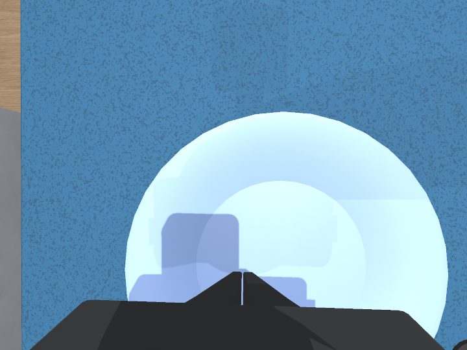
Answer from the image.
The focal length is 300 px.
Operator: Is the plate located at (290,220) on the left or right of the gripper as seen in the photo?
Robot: right
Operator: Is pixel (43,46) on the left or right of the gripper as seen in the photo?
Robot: left
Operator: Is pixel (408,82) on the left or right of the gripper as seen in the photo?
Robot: right
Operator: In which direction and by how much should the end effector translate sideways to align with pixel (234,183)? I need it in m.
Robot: left 0.005 metres
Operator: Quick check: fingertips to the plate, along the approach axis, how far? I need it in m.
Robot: around 0.029 metres
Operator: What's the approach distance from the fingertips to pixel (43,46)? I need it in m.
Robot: around 0.041 metres
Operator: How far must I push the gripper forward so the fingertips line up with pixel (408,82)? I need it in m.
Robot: around 0.038 metres
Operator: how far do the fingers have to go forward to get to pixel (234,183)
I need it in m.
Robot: around 0.028 metres
